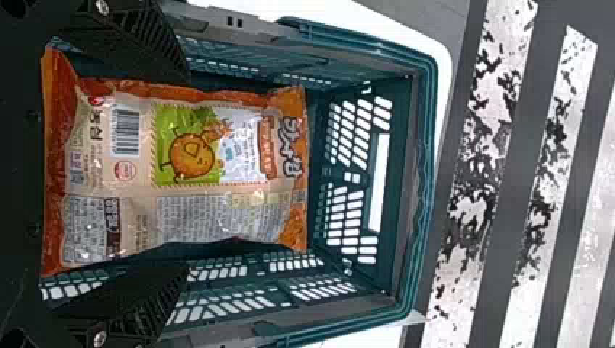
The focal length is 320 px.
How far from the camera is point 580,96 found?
2.047 m

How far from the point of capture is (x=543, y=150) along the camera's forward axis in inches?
76.04

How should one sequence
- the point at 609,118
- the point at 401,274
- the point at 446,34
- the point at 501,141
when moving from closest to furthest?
the point at 401,274, the point at 446,34, the point at 501,141, the point at 609,118

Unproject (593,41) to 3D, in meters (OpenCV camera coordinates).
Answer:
(1.861, -0.855, 2.032)

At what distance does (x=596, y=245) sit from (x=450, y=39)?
7.274 feet

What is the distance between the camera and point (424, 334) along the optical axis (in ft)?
5.399

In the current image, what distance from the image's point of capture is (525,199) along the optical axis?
75.29 inches

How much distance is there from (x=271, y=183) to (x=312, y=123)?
10.8cm

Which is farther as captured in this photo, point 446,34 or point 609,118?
point 609,118

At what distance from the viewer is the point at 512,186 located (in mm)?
1836

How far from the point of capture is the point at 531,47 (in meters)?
1.752

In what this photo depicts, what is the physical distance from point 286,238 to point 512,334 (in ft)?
7.907

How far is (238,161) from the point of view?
270mm

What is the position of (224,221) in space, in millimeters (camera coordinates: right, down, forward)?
(-72, 42, 273)

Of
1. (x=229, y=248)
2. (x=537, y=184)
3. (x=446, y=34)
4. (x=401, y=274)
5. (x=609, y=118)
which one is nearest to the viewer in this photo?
(x=401, y=274)

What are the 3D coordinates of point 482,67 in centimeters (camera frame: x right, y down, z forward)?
(89.0, -53.7, 159.2)

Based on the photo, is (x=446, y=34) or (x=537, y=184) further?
(x=537, y=184)

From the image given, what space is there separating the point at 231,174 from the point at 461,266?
1.785m

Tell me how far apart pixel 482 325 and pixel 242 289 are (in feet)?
6.919

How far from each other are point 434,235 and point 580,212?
58.41 inches

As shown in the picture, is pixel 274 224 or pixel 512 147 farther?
pixel 512 147

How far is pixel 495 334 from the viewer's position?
6.380 ft

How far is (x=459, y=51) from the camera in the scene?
1468mm
